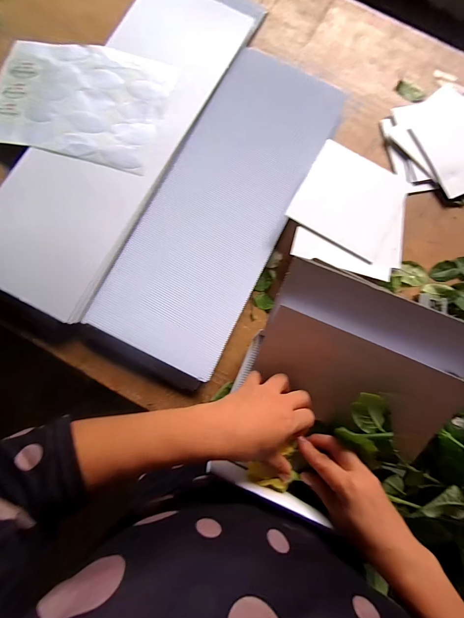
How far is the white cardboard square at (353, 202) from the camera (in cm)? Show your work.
Edges: (305, 177), (392, 224)
True size ≈ 16.1 cm
Apparent size = sqrt((392 - 305)^2 + (224 - 177)^2) = 99 px
Focal length ≈ 290 px
Depth = focal length * true size / apparent size = 290 * 16.1 / 99 = 47.2 cm
